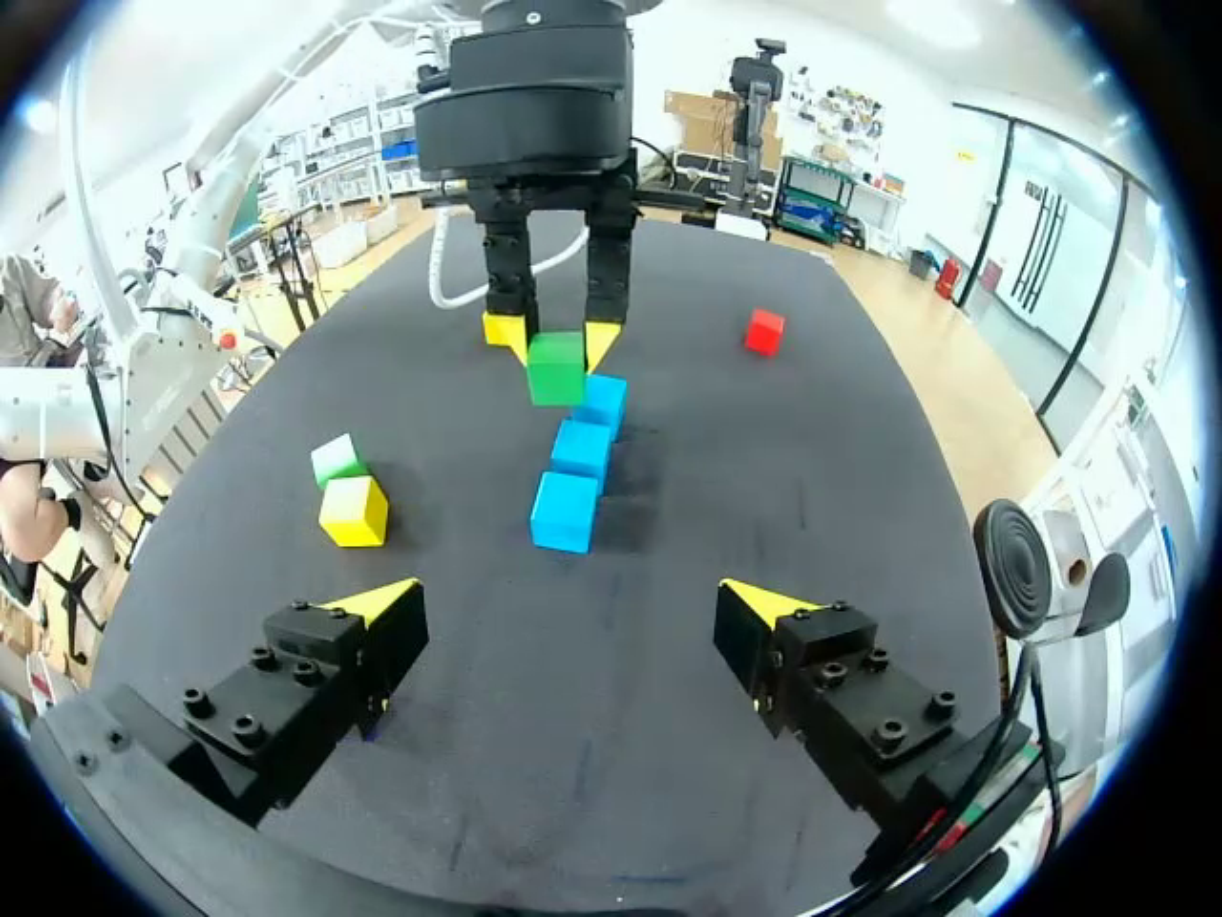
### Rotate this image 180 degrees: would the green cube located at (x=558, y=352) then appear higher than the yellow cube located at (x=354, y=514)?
no

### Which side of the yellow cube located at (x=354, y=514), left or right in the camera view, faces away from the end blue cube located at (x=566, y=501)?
left

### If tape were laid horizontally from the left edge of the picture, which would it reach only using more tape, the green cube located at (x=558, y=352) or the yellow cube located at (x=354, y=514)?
the green cube

